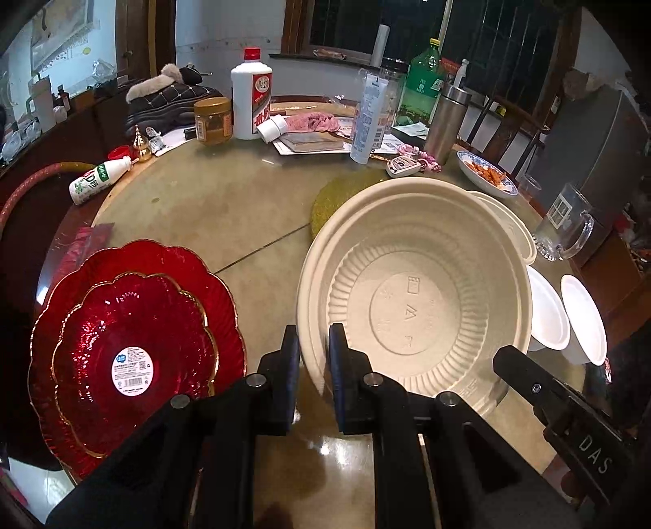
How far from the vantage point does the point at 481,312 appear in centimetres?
14.4

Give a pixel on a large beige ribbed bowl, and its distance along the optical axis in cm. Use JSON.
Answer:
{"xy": [414, 301], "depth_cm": 15.6}

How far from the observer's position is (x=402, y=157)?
418mm

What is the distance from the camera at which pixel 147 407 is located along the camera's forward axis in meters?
0.141

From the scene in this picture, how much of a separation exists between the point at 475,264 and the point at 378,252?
0.235 feet

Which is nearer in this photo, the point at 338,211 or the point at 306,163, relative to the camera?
the point at 338,211

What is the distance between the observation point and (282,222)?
0.333 metres

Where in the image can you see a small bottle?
(97, 183)

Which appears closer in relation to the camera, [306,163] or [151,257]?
[151,257]

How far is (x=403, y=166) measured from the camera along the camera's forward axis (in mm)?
401

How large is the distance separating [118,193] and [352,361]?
0.488 meters

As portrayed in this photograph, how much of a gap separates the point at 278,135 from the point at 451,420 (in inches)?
18.66

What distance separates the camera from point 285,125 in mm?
405

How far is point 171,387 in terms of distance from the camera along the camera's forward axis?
0.157 m

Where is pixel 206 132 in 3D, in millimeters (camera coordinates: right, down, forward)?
(-196, -248, 385)

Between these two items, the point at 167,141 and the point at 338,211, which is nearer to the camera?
the point at 338,211

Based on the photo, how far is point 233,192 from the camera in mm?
362

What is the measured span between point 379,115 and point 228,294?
1.176 ft

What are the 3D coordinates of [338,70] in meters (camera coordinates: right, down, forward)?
(0.154, -1.198, 1.181)
